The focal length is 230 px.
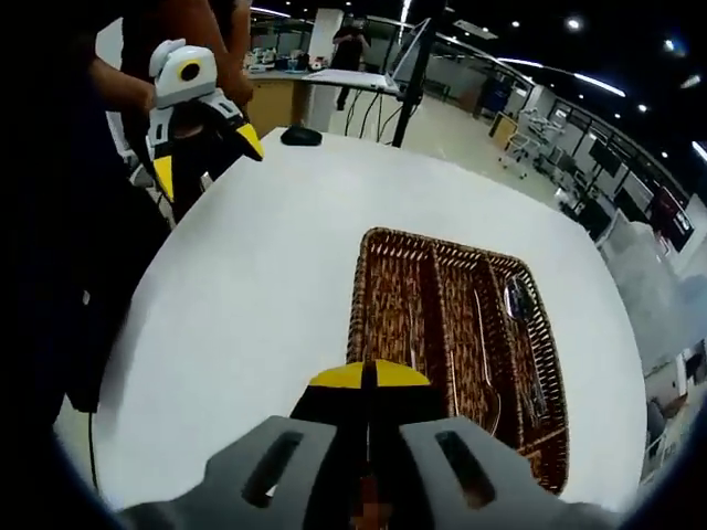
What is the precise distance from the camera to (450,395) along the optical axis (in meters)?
0.164

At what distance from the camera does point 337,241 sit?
313 mm

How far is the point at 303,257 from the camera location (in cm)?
28.3

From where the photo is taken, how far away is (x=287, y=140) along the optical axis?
0.474m

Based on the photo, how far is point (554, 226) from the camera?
0.533 meters

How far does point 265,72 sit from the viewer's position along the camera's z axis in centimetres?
145.6

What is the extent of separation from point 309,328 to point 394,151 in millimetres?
492

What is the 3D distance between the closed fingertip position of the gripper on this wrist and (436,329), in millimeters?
109

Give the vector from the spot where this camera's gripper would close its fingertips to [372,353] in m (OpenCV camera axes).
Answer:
(-0.005, 0.042, 0.090)

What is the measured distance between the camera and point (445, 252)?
0.953 feet

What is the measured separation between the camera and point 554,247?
0.451 meters

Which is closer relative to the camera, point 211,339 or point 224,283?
point 211,339

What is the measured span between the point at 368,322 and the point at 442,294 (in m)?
0.083

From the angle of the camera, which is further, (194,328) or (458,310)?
(458,310)

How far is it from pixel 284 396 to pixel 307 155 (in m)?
0.451

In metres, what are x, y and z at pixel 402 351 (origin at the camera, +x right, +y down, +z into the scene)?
(0.038, 0.098, 0.225)

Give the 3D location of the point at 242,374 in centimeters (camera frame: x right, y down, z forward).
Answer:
(-11.8, 11.3, 17.9)

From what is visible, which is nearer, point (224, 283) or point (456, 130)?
point (224, 283)

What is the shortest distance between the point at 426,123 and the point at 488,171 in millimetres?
1559

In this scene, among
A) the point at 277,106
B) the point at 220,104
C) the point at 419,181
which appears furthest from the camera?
the point at 277,106

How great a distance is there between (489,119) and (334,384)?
22.090ft

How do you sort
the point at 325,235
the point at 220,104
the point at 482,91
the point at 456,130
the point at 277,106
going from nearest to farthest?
the point at 220,104 → the point at 325,235 → the point at 277,106 → the point at 456,130 → the point at 482,91

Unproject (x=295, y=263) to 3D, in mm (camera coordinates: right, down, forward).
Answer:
(-87, 8, 276)

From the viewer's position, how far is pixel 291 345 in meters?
0.212

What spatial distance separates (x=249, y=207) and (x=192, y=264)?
0.129m

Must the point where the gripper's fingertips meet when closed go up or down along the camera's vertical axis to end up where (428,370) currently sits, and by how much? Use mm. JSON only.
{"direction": "down", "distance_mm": 60}

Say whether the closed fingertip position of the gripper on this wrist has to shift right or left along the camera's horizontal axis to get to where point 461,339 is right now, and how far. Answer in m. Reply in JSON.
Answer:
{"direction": "right", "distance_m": 0.100}
